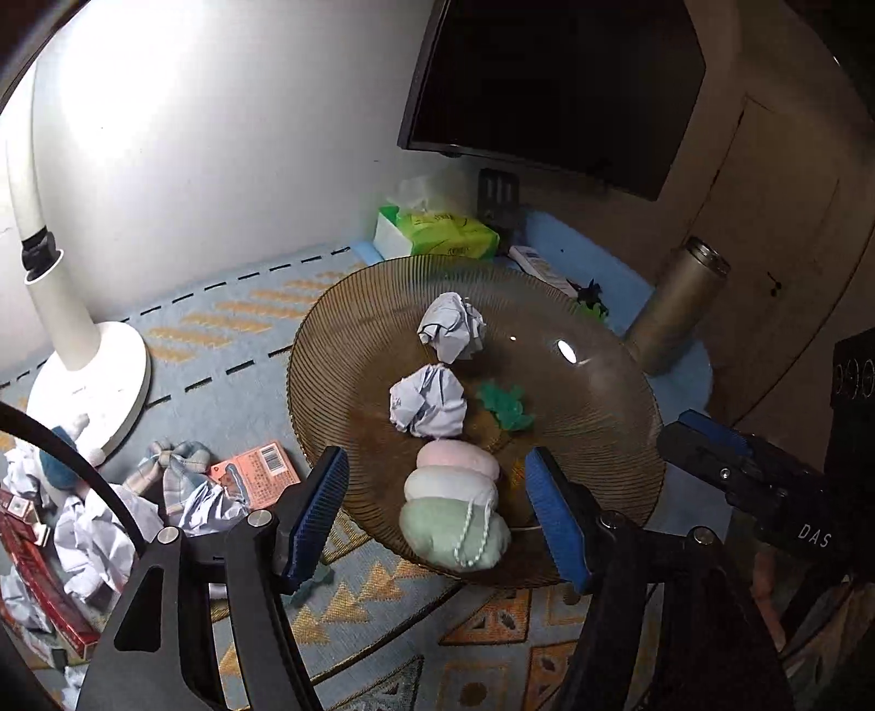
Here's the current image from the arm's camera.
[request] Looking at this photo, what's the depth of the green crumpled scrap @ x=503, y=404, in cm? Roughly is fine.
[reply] 27 centimetres
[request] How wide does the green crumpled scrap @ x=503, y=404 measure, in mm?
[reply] 55 millimetres
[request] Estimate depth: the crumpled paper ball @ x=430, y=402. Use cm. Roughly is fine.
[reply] 22 centimetres
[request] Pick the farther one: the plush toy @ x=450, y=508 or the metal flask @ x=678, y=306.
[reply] the metal flask
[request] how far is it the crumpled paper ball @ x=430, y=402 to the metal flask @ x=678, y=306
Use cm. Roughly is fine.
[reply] 31 centimetres
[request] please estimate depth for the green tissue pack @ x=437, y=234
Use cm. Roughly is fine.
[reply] 36 centimetres
